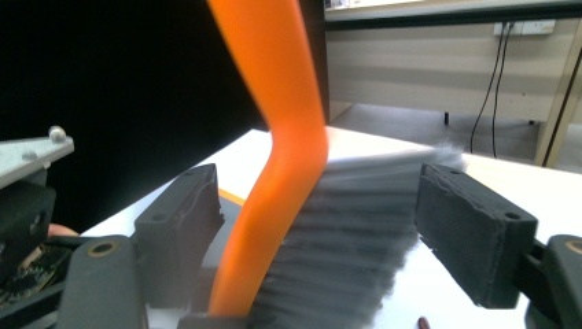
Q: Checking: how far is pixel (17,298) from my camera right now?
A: Roughly 4.6 in
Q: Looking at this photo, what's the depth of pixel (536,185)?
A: Roughly 14.0 in
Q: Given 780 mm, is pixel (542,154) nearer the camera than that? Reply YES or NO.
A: NO
